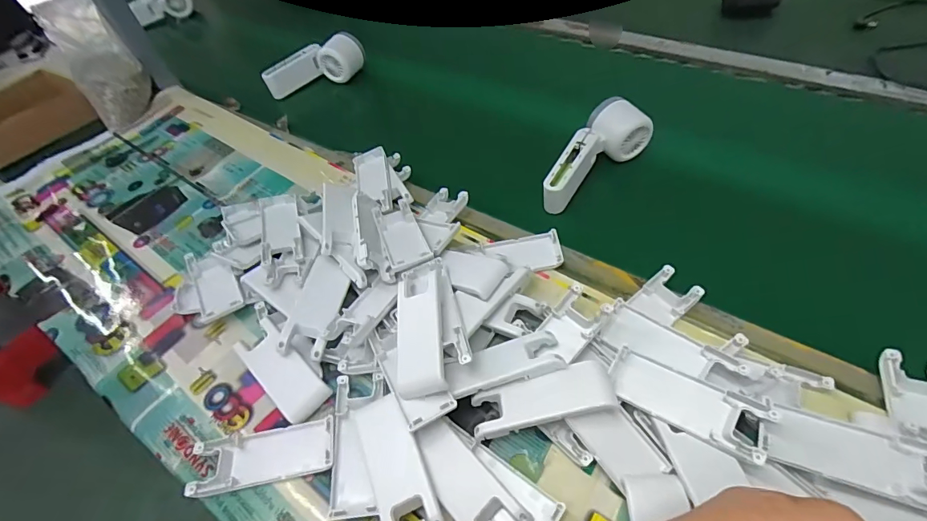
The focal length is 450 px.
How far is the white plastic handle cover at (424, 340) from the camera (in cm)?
35.4
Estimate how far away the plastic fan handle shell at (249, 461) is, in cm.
34.3
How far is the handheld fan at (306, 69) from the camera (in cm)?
70.4
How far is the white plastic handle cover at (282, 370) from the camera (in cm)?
38.8
